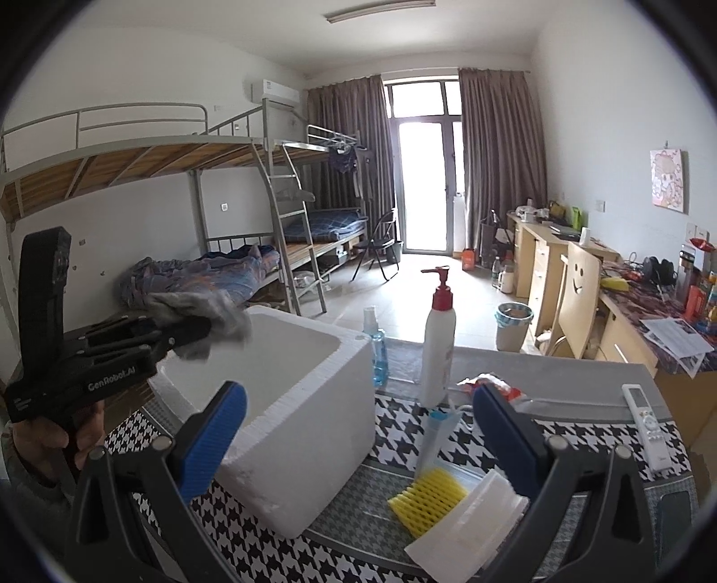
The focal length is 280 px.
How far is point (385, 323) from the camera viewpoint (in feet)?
7.094

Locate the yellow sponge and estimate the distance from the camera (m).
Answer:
[426,500], 0.219 m

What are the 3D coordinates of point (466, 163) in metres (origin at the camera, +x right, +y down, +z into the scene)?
(1.395, -1.839, 3.047)

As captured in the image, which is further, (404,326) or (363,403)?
(404,326)

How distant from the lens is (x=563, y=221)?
2.067 meters

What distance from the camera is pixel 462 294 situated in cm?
256.3

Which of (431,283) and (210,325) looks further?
(431,283)

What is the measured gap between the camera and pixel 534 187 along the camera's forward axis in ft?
9.125

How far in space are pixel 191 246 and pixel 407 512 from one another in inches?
108.80

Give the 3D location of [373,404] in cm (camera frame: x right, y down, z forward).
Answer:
(1.5, 10.6, 28.2)

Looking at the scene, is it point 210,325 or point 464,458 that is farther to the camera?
point 464,458

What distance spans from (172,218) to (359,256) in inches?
94.13

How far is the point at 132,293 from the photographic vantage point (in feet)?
4.887

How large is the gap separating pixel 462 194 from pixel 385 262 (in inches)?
57.35

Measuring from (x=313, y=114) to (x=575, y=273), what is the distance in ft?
13.544

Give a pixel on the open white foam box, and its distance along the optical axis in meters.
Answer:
(287, 404), 0.178 meters

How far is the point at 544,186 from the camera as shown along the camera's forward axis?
8.844 feet

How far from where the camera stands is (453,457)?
283mm

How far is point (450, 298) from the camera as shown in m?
0.320

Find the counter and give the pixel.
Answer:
(560,431)
